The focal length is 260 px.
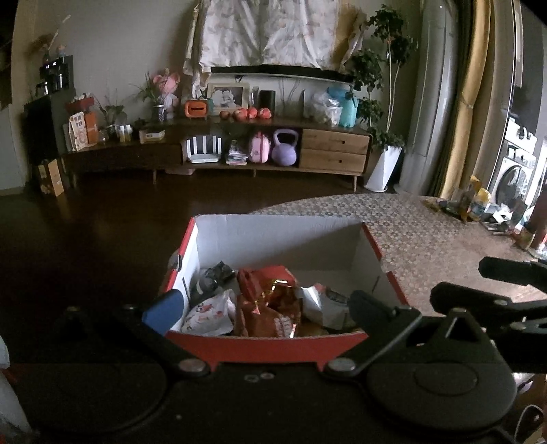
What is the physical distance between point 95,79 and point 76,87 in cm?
24.9

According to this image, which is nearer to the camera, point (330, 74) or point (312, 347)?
point (312, 347)

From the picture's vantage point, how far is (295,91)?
5.847 feet

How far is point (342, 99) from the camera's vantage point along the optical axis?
5.310ft

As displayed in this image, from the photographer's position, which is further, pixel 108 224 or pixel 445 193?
pixel 445 193

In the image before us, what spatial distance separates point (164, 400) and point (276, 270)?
32.6 cm

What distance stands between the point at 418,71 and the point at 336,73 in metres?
0.691

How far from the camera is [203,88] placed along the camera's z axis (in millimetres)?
1633

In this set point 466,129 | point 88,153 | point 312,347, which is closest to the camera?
point 312,347

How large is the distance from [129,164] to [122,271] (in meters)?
1.010

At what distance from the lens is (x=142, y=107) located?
68.28 inches

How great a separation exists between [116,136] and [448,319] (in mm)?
2260

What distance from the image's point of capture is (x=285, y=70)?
1607 mm

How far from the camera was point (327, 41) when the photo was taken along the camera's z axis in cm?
143.5

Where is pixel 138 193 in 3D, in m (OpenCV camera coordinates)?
(-0.964, -0.295, 1.701)

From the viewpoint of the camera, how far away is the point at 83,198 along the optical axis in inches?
64.25

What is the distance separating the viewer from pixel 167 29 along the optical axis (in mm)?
1387

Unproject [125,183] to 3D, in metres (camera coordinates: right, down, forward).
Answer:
(-1.177, -0.408, 1.835)

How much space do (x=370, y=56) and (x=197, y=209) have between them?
5.275 ft

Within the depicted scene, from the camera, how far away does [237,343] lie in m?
0.222

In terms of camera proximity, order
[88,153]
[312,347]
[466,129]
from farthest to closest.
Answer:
[88,153]
[466,129]
[312,347]

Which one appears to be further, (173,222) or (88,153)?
(88,153)

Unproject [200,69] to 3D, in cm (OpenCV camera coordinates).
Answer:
(-48.7, -116.4, 150.0)
